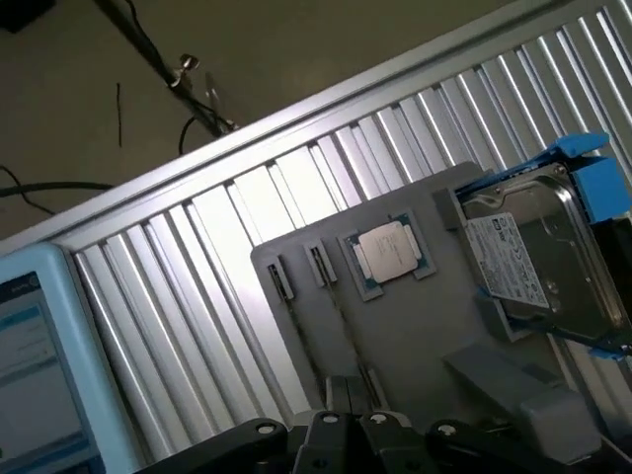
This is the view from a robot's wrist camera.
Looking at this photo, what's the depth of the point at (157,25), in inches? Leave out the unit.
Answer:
48.1
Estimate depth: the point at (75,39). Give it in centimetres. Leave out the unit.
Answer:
123.2
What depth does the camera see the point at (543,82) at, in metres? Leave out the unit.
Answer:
0.342
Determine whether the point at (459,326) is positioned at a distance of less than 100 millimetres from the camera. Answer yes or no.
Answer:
no
